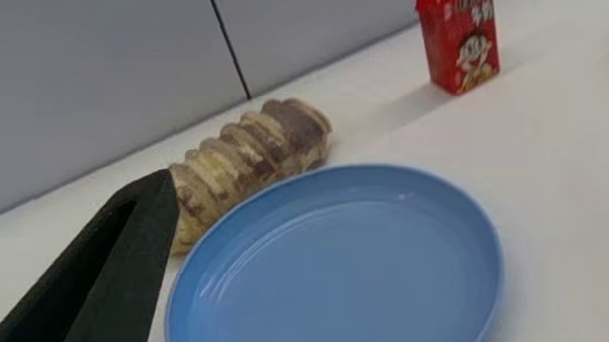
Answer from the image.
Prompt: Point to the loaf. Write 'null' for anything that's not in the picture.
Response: <254, 162>

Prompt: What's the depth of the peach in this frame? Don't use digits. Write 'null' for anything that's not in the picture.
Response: null

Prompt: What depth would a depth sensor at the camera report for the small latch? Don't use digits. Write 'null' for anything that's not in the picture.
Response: null

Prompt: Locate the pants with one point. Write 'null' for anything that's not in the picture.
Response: null

